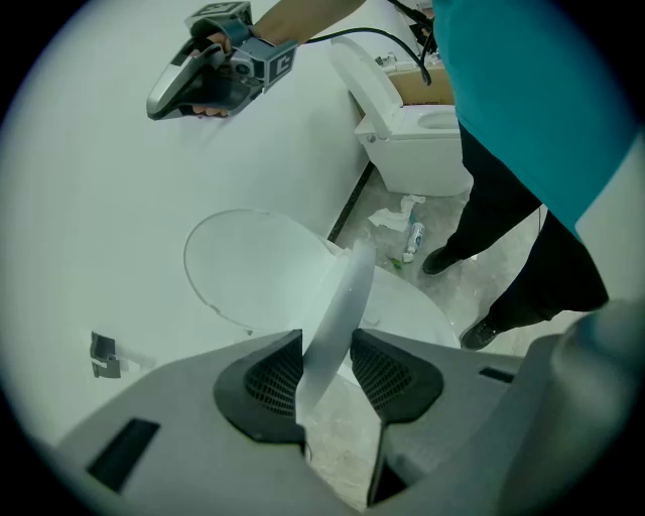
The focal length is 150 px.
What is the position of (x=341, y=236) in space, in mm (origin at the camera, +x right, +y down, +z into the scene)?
(119, -151, 1092)

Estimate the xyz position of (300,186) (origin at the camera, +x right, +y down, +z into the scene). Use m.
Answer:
(-0.126, -0.369, 0.753)

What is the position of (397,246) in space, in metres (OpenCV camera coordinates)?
(0.430, -0.063, 0.848)

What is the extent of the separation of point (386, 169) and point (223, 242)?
924mm

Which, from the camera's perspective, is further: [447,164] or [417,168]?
[417,168]

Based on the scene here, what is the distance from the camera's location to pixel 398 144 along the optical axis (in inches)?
23.68

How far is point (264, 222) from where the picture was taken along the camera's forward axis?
0.386 meters

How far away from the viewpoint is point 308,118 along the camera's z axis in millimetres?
627

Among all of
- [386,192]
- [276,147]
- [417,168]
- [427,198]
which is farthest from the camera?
[386,192]

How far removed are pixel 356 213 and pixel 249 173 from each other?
0.769m

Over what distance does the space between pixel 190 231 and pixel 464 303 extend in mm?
1066

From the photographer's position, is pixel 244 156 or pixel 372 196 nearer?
pixel 244 156

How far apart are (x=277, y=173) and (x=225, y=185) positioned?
0.801ft

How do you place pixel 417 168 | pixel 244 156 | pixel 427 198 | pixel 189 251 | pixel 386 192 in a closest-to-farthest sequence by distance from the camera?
1. pixel 189 251
2. pixel 244 156
3. pixel 417 168
4. pixel 427 198
5. pixel 386 192

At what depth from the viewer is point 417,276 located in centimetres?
73.3

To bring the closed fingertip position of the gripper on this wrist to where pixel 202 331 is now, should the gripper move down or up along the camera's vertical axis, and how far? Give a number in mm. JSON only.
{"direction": "down", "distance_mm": 313}

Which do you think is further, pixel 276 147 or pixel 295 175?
pixel 295 175

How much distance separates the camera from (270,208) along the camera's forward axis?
67.8 centimetres

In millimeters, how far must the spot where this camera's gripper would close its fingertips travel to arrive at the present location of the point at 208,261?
371

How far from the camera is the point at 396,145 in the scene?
614mm

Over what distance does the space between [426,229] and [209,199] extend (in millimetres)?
1083

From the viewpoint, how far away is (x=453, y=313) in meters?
0.582

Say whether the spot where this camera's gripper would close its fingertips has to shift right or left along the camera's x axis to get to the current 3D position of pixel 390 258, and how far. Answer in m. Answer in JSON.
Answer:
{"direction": "right", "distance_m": 0.375}

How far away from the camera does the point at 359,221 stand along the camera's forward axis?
3.464ft

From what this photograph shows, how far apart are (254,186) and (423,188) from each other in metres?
0.948

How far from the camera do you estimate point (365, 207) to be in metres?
1.068

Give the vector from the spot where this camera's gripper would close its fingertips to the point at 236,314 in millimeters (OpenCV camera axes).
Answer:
(-257, 110, 269)
